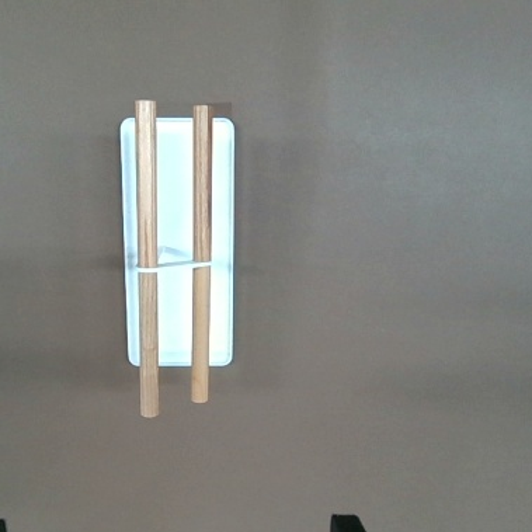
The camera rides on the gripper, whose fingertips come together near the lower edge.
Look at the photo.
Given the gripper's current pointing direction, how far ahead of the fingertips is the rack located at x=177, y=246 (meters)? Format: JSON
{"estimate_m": 0.361}
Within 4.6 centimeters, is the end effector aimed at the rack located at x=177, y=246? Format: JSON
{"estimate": false}
